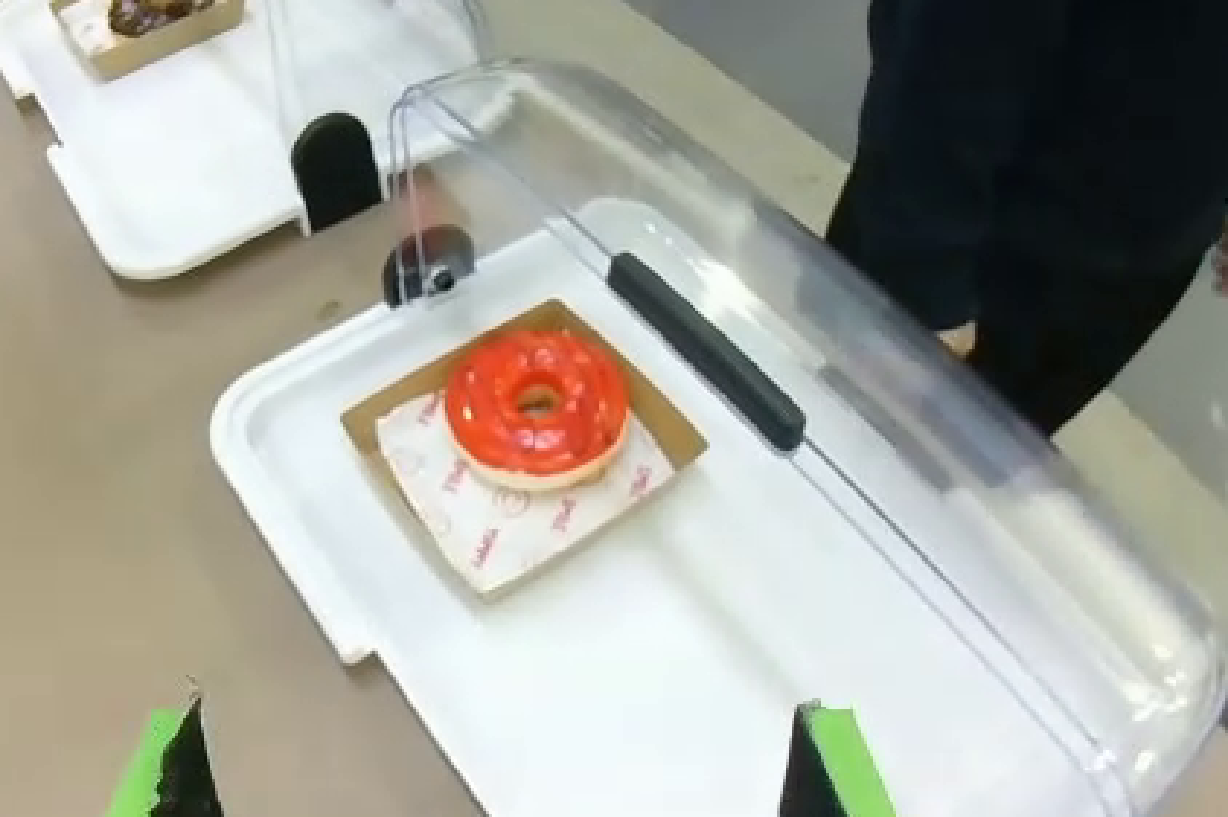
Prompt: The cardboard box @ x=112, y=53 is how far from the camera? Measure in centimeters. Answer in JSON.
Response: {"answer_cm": 76.4}

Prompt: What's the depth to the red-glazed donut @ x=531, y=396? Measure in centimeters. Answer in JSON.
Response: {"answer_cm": 53.9}

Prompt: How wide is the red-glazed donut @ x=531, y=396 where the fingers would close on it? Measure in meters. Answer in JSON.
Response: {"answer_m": 0.091}

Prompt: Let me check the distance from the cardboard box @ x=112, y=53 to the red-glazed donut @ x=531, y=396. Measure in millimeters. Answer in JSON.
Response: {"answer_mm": 483}

